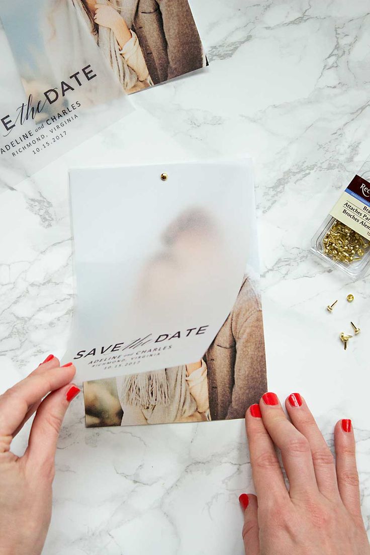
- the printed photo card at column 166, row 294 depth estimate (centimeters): 45
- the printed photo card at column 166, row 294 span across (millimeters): 123
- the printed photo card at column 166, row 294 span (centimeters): 18
